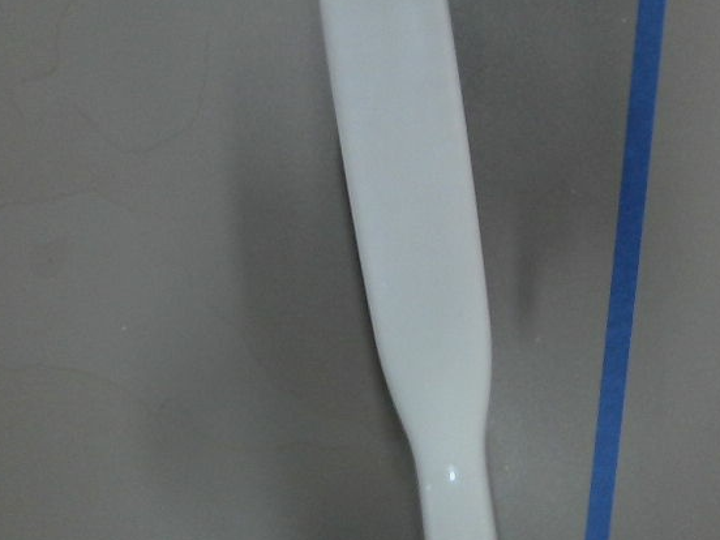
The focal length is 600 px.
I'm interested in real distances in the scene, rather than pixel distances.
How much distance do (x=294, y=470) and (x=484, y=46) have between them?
0.621ft

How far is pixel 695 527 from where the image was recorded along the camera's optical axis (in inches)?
9.68

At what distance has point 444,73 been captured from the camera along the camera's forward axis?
7.19 inches

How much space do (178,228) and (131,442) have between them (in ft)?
0.32

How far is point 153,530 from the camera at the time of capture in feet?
0.89

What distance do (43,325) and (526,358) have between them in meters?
0.20

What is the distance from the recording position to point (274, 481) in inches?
10.29

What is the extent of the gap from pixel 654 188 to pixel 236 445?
0.20 meters

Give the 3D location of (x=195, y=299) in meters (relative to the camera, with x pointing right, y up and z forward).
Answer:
(-0.068, -0.012, 0.253)

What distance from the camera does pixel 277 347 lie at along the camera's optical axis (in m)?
0.25

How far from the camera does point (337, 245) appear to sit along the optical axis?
244 mm

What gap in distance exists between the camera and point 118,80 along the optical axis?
0.24m

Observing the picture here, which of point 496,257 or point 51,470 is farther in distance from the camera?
point 51,470

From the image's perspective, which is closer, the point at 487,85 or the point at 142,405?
the point at 487,85

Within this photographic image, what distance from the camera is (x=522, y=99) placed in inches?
8.98

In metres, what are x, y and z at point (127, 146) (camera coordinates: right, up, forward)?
(-0.093, 0.049, 0.246)

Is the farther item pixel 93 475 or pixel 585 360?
pixel 93 475

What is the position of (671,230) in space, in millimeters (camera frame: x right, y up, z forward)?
(120, 15, 230)

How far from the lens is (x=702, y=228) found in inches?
9.00

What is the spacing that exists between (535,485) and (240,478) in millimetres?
126

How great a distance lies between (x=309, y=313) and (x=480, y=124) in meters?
0.10
